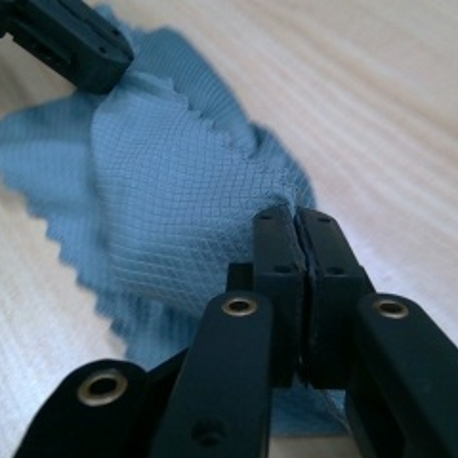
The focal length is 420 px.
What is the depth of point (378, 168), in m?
0.18
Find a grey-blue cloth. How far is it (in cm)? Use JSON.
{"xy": [144, 166], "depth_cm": 13.8}
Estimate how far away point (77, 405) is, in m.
0.05
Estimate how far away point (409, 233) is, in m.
0.16
